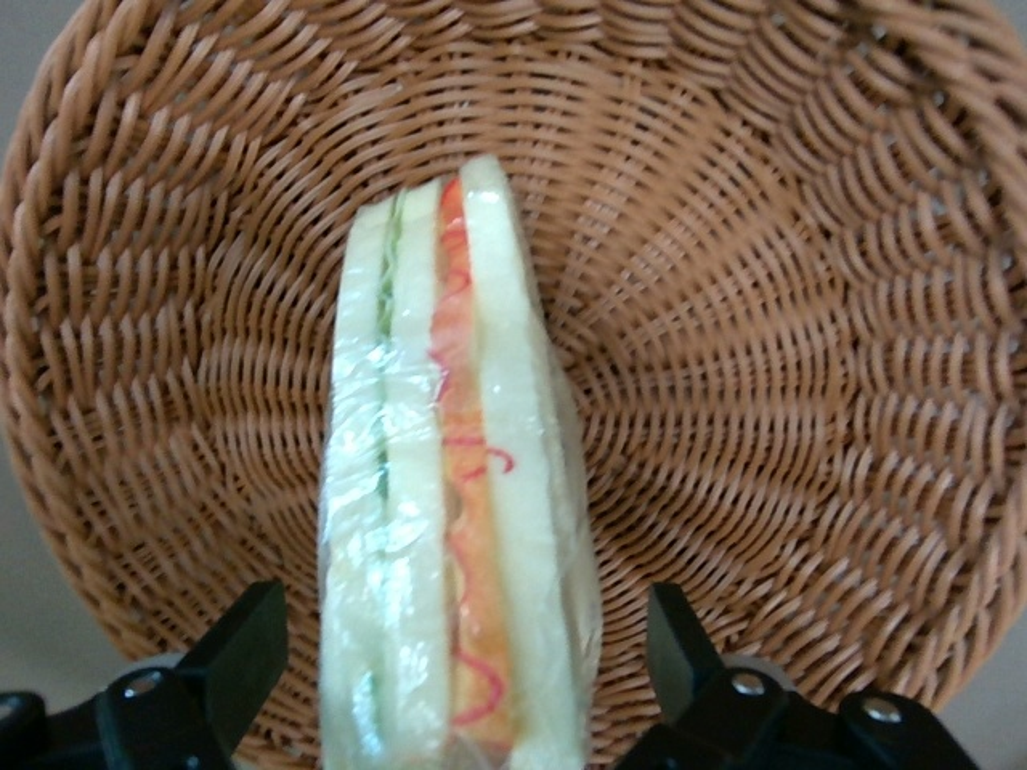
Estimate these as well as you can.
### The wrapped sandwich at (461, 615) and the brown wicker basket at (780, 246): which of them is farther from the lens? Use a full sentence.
As for the wrapped sandwich at (461, 615) and the brown wicker basket at (780, 246), the farther away is the brown wicker basket.

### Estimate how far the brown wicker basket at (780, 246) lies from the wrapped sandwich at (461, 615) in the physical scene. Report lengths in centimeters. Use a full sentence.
The 3D distance between the wrapped sandwich at (461, 615) and the brown wicker basket at (780, 246) comes to 14.2 cm.

